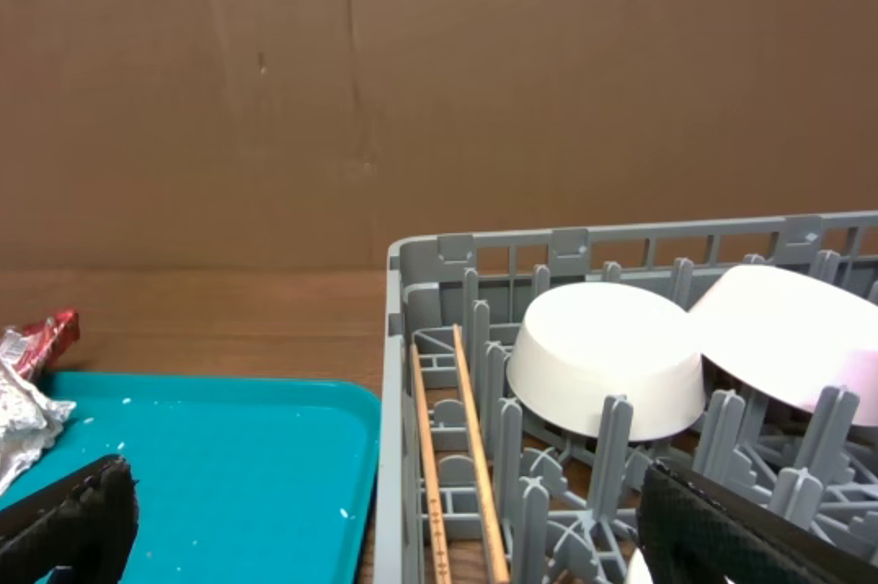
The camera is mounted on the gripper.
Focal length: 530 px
(1) How deep is the thin light wooden chopstick located at (493, 537) relative to the fingertips, in the gripper's pointing direction? Answer in cm. Round it.
Solution: 11 cm
(2) Say whether the arm needs to shift left or right to align with the white round bowl located at (606, 340).
Solution: Right
(3) Left or right of the gripper: the thin light wooden chopstick located at (493, 537)?
Solution: Right
